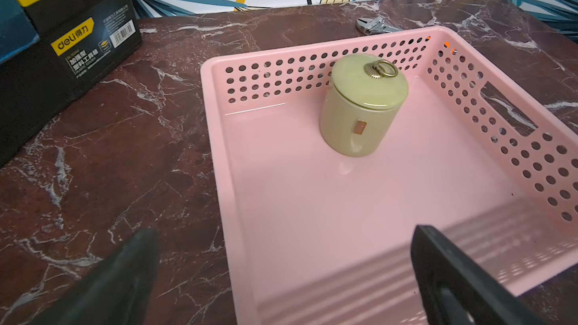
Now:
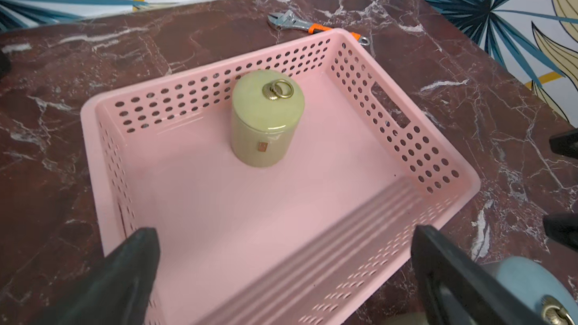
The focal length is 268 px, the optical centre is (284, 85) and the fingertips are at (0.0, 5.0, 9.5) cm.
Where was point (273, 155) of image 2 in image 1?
[367, 142]
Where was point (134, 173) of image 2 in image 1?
[231, 140]
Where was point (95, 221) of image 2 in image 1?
[196, 174]
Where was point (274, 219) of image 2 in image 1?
[365, 210]
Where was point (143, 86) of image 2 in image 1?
[251, 55]
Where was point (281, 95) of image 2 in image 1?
[385, 74]
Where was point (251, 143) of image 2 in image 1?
[346, 124]
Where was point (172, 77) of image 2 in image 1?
[276, 51]
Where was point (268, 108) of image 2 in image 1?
[370, 84]
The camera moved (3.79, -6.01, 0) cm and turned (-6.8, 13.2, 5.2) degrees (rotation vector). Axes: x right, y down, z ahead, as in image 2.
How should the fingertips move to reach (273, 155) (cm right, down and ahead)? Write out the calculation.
In image 1: (367, 142)
Lens distortion: small
With the camera's turn undone = (367, 142) rotated by (6.8, -13.2, -5.2) degrees = (305, 103)
Parallax in y = 103 - 155 = -52 px
Pixels from centre = 103 - 85 = 18 px
Depth = (focal length · move down - pixels from centre · move ahead) / parallax = (268 · (-6.01) - 18 · 0) / (-52) = (-1610.68 - 0) / (-52) = -1610.68 / (-52) = 31.0 cm
Right of the camera ≈ -1.2 cm
Down from the camera ≈ 7.6 cm
From the fingertips = (right, down, depth) - fingertips = (-1.2, 7.6, 31.0) - (0.0, 5.0, 9.5) = (-1.2, 2.6, 21.5) cm
Is that point where the fingertips would close? no
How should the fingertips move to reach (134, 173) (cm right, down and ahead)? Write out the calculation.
In image 1: (231, 140)
Lens distortion: small
With the camera's turn undone = (231, 140) rotated by (6.8, -13.2, -5.2) degrees = (168, 118)
Parallax in y = 118 - 173 = -55 px
Pixels from centre = 118 - 85 = 33 px
Depth = (focal length · move down - pixels from centre · move ahead) / parallax = (268 · (-6.01) - 33 · 0) / (-55) = (-1610.68 - 0) / (-55) = -1610.68 / (-55) = 29.3 cm
Right of the camera ≈ -16.5 cm
Down from the camera ≈ 9.1 cm
From the fingertips = (right, down, depth) - fingertips = (-16.5, 9.1, 29.3) - (0.0, 5.0, 9.5) = (-16.5, 4.1, 19.8) cm
Is that point where the fingertips would close? no
